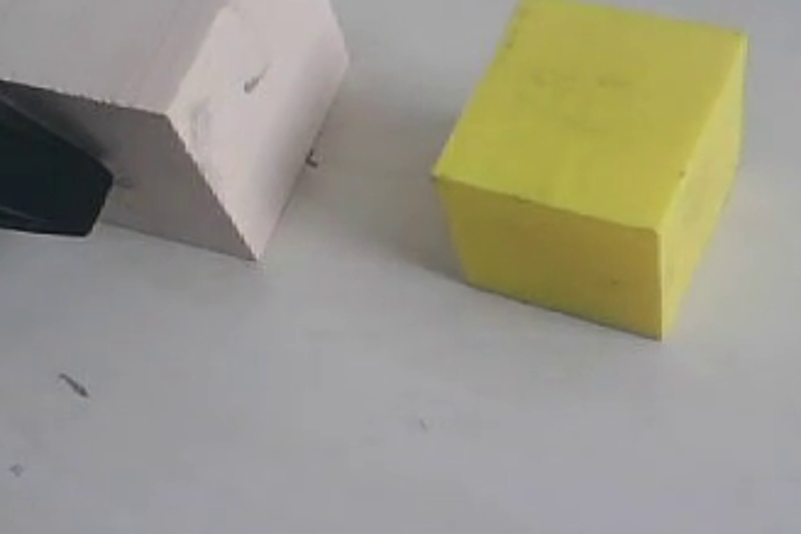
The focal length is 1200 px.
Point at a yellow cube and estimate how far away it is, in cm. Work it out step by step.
Pixel: (584, 174)
Opposite edges: (547, 304), (630, 14)
Apparent size = √((630 − 547)² + (304 − 14)²) = 302 px
Real size ≈ 8.0 cm
Distance from the camera = focal length × real size ÷ apparent size = 1200 × 8.0 ÷ 302 = 31.8 cm
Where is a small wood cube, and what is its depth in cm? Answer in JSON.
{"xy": [162, 8], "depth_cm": 33.1}
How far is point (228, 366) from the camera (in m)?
0.38
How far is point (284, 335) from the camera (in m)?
0.37
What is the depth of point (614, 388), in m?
0.34
